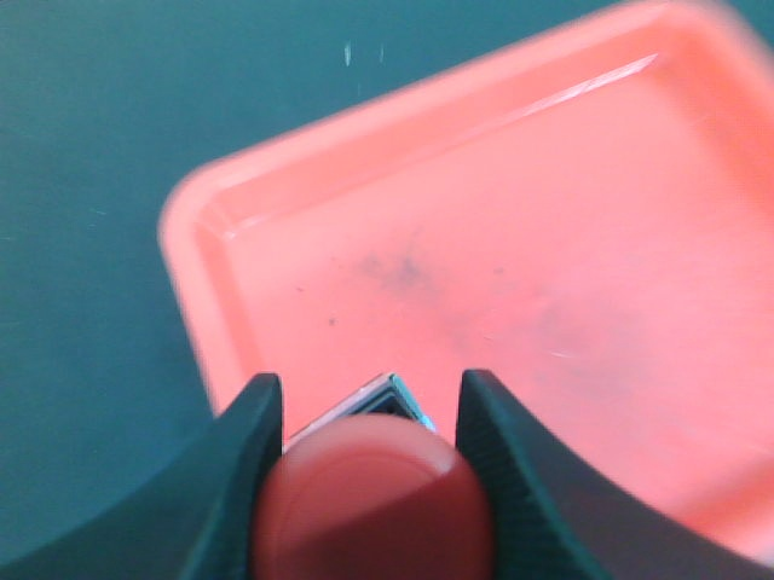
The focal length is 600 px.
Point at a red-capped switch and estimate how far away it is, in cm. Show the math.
Location: (376, 498)
Edge pixels: (260, 496), (485, 496)
Size in pixels = 485 - 260 = 225 px
Physical size ≈ 3.5 cm
Depth = focal length · physical size / size in pixels = 600 · 3.5 / 225 = 9.3 cm
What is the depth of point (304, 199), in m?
0.33
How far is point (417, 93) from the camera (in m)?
0.32
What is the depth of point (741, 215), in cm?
31.9
